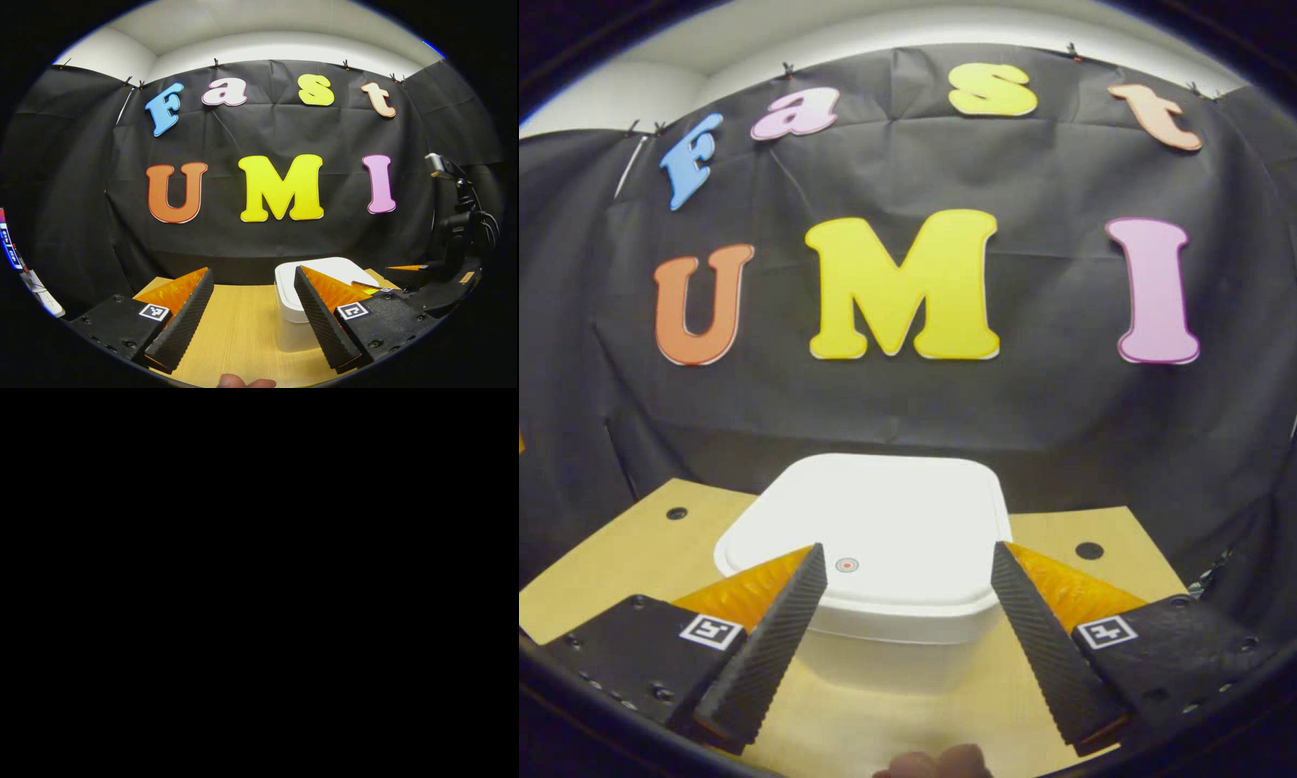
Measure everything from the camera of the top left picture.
What's the length of the vector from the spot at pixel (x=183, y=257) to the bin seen at (x=291, y=307)? Approximately 0.539 m.
depth of the spot at pixel (x=292, y=240) Approximately 0.657 m.
Along the camera's depth axis, how much farther is the spot at pixel (x=300, y=186) than the bin seen at (x=291, y=307)? Approximately 0.421 m.
The spot at pixel (x=232, y=312) and the spot at pixel (x=346, y=181): which is further from the camera? The spot at pixel (x=346, y=181).
Is the spot at pixel (x=183, y=257) nearer than 1.5 m to the camera or not? (Y/N) Y.
